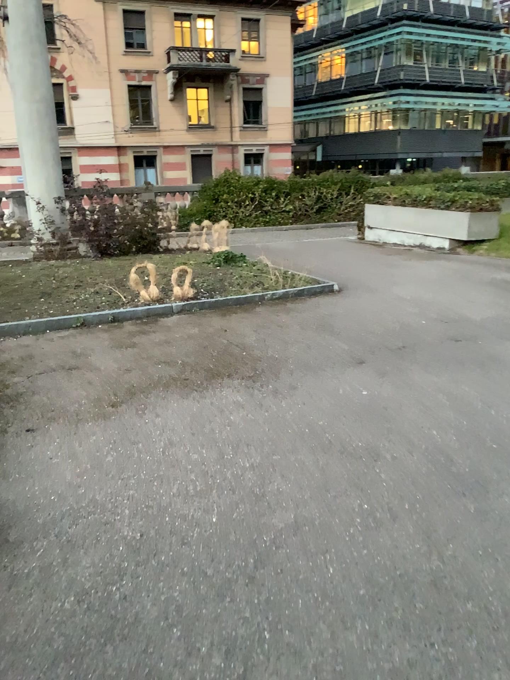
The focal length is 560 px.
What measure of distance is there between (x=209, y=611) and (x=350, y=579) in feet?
1.63

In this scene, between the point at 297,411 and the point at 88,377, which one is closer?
the point at 297,411

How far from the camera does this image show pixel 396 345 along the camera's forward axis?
4.16 meters

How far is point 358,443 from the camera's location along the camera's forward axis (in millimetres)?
2852

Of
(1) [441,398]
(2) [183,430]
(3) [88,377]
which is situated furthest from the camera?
(3) [88,377]

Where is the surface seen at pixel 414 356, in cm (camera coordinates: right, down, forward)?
(113, 16, 395)

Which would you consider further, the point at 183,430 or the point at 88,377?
the point at 88,377

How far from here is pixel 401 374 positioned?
3.66 m

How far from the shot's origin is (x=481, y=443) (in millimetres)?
2793

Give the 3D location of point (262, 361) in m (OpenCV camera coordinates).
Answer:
(0.06, 0.20, 4.00)

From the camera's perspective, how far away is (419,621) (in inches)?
69.6

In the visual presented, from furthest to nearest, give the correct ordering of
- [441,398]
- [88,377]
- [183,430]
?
[88,377]
[441,398]
[183,430]

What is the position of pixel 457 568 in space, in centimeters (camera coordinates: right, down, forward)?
(72, 83, 199)

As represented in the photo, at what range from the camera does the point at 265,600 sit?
1886 millimetres

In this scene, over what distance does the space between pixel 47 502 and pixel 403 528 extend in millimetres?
1515

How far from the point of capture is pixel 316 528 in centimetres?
223

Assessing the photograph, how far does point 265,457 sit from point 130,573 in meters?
0.93

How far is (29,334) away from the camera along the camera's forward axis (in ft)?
15.6

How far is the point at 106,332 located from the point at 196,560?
9.85 ft

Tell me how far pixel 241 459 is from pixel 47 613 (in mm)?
1124

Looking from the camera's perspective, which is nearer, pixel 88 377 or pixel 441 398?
pixel 441 398

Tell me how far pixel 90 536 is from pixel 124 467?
512 millimetres

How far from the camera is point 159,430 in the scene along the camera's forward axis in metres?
3.08
